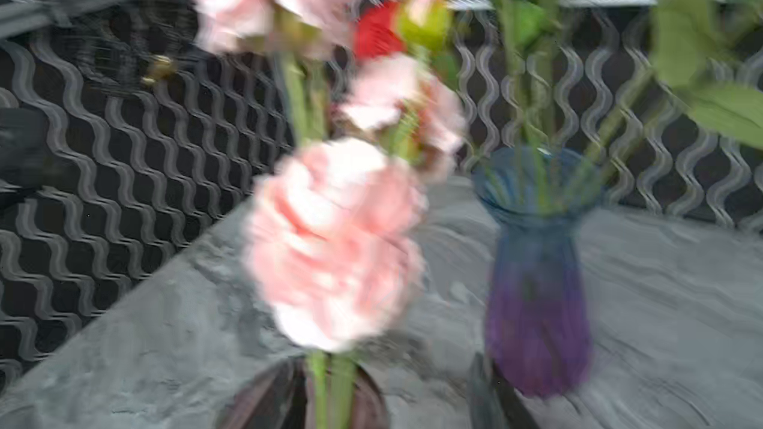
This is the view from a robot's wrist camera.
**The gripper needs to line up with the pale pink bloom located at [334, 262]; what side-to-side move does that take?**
Should be 22 millimetres left.

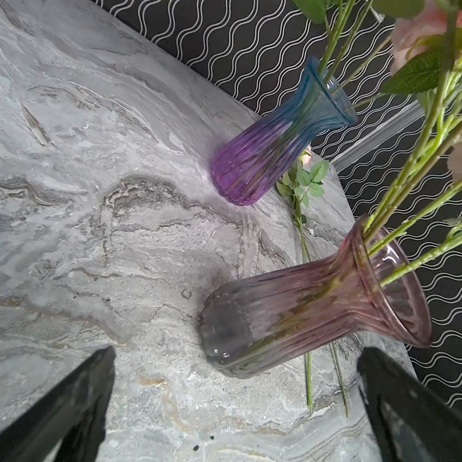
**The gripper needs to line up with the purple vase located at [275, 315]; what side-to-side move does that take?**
Should be 32 millimetres right.

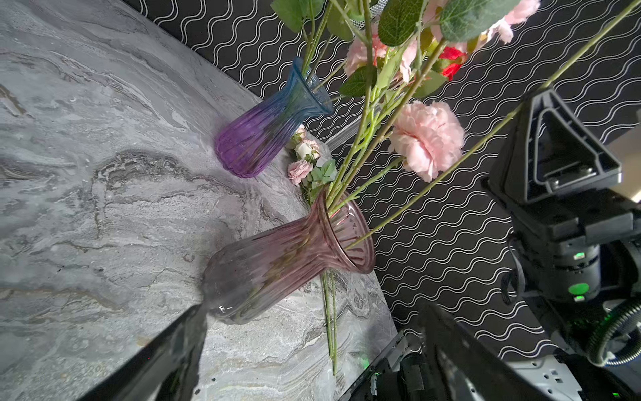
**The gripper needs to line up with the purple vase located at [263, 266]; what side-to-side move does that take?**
Should be 60 millimetres left.

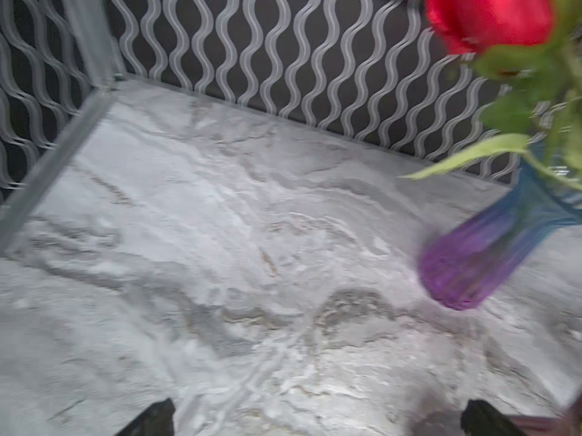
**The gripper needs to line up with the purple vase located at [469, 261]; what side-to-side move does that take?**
Should be 199 millimetres right.

